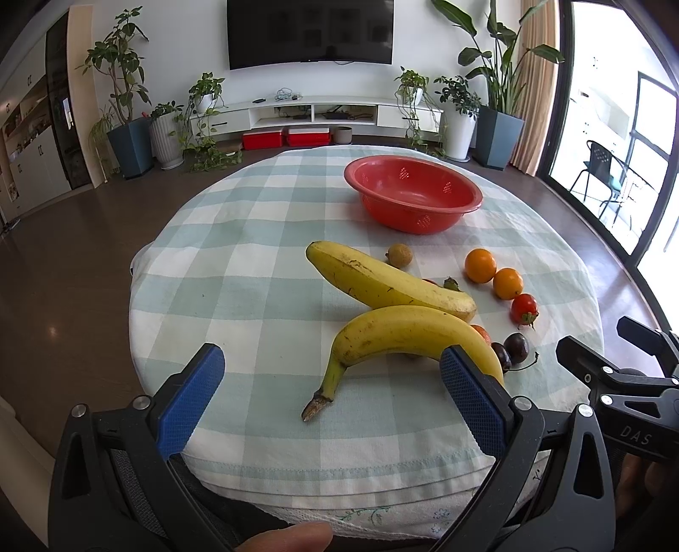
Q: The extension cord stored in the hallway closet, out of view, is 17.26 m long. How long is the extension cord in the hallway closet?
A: The extension cord is 17.26 m long.
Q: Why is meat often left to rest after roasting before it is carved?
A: Resting helps the meat keep its juices, so less runs out when it is cut.
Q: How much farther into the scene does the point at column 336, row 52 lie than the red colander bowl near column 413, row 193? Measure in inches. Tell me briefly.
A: Estimated 44.1in.
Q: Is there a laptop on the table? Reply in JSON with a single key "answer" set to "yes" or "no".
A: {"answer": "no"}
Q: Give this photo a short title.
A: Fruit on a checked tablecloth
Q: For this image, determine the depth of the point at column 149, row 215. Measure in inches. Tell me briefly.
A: Depth: 51.7in.
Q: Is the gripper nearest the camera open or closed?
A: It is open.
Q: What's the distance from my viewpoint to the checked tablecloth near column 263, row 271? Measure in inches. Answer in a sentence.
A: I'd estimate 10.8in.
